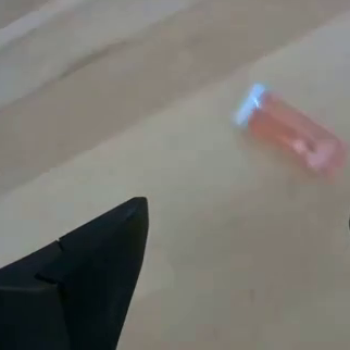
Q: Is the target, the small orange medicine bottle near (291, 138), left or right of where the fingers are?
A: right
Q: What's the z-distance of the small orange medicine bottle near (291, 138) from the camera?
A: 21.0cm
